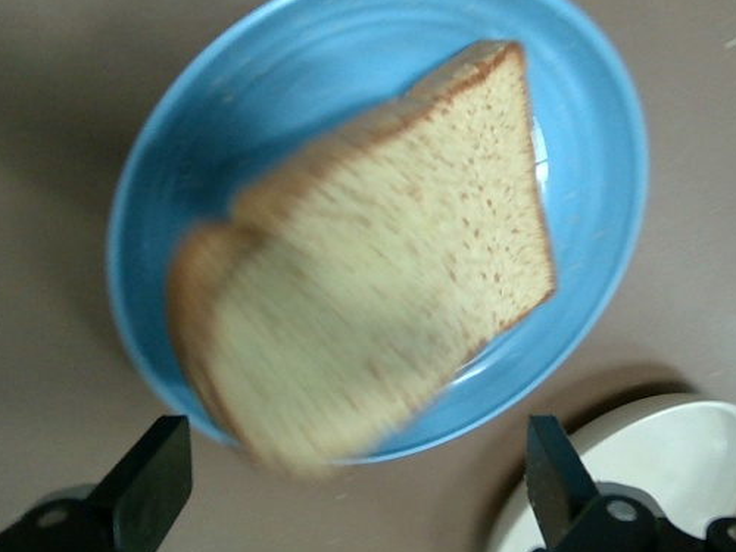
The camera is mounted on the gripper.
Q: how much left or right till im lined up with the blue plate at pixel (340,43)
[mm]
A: 8 mm left
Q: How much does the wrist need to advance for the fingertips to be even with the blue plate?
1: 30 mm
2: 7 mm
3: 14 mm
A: 1
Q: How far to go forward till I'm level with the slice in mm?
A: 15 mm
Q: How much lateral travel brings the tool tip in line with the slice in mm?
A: 1 mm left
